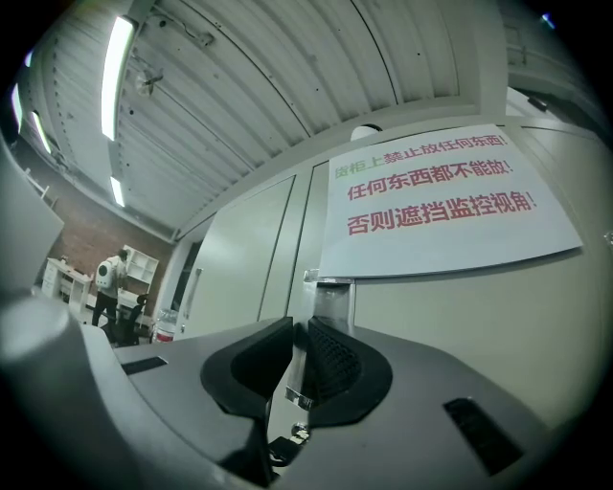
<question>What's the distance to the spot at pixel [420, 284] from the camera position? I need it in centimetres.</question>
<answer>Around 6.3 cm</answer>
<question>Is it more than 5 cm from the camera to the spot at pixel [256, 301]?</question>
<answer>Yes</answer>
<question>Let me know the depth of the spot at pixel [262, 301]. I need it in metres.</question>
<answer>Around 0.122 m</answer>
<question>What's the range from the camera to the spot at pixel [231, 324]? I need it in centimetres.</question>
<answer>Around 13.3 cm</answer>
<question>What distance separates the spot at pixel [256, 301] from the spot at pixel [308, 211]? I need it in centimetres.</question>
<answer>Around 10.0 cm</answer>
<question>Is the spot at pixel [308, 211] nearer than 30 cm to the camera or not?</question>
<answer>Yes</answer>
